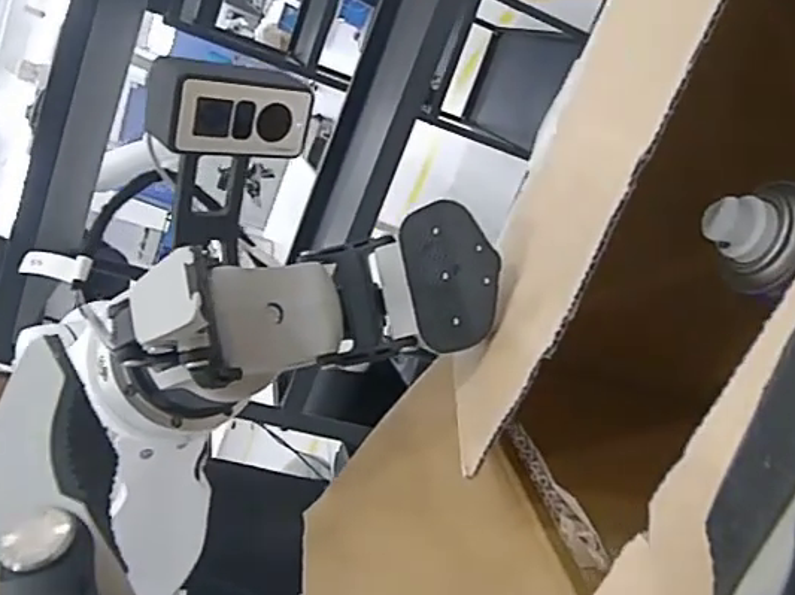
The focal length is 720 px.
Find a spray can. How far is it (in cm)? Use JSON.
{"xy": [761, 228], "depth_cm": 24.1}
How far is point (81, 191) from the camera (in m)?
0.84
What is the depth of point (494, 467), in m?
0.26
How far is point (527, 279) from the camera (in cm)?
27.1
